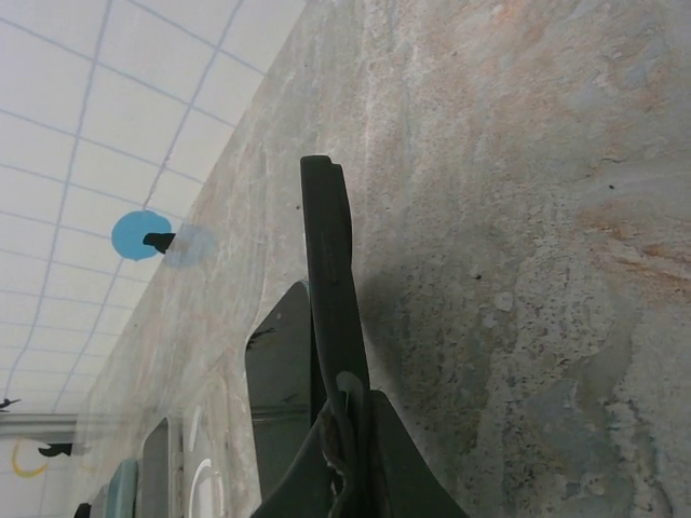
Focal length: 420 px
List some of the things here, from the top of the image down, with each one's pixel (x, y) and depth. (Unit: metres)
- blue round wall hook: [144, 233]; 0.487 m
- clear plastic container: [206, 461]; 0.268 m
- light blue container: [122, 489]; 0.391 m

